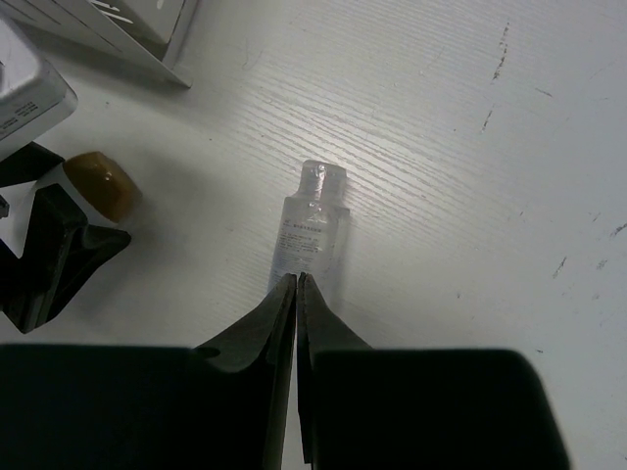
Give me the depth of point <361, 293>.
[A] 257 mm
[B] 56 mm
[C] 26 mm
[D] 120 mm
[A]
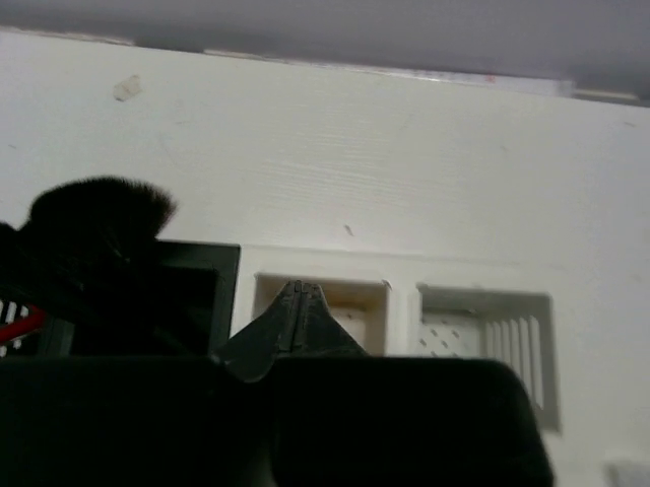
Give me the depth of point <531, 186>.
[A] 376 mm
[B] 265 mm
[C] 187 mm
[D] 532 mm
[A]
